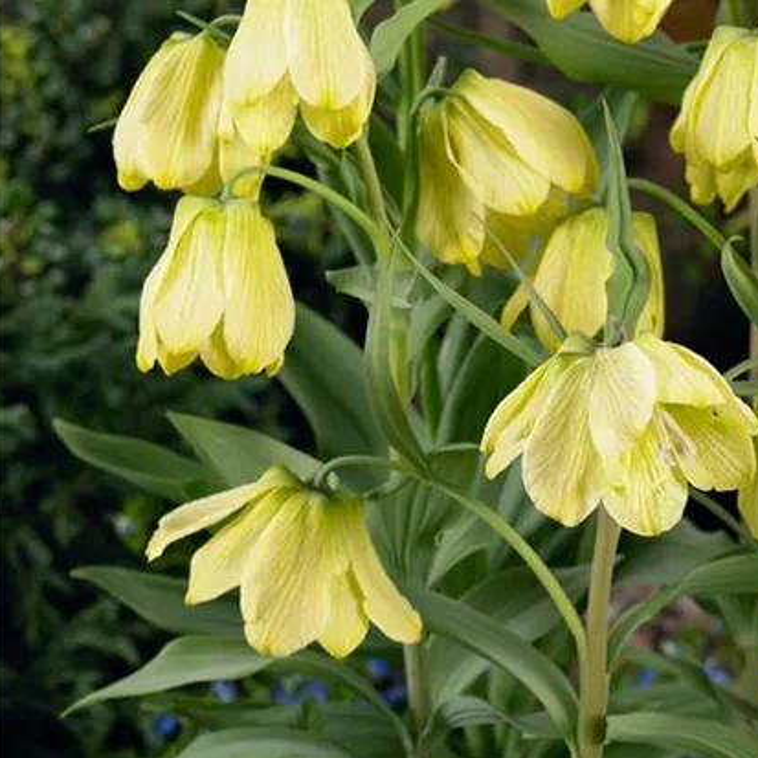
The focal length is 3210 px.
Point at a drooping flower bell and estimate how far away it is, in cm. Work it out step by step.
Position in the image: (290, 566)
Opposite edges: (173, 511), (419, 628)
Apparent size = sqrt((419 - 173)^2 + (628 - 511)^2) = 272 px
Actual size: about 4.5 cm
Distance from the camera = focal length * actual size / apparent size = 3210 * 4.5 / 272 = 53.1 cm
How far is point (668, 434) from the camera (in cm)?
51.0
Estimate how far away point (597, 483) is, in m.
0.501
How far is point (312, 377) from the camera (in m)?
0.658
